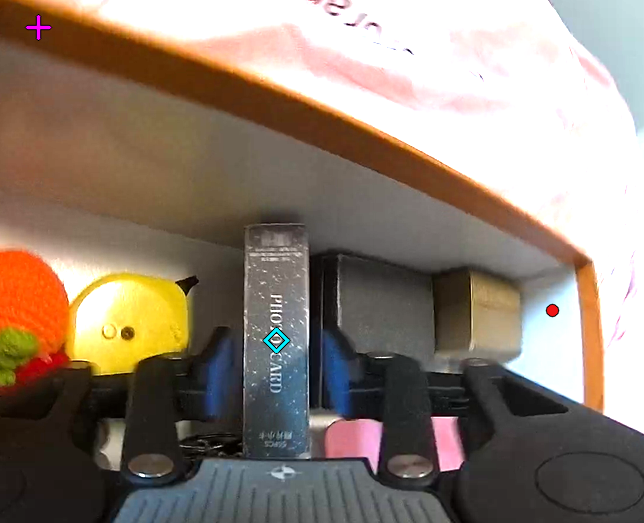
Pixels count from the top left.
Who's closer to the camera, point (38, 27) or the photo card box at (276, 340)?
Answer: Point (38, 27).
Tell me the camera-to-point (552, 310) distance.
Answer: 24.0 centimeters.
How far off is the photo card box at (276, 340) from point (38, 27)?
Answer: 10.9 centimeters.
